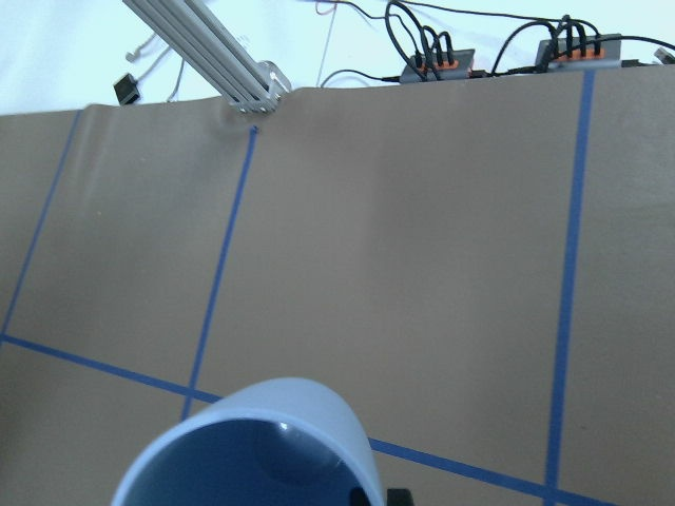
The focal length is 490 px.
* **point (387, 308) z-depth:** 0.488m.
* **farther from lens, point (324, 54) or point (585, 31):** Point (324, 54).
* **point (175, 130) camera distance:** 0.675m.
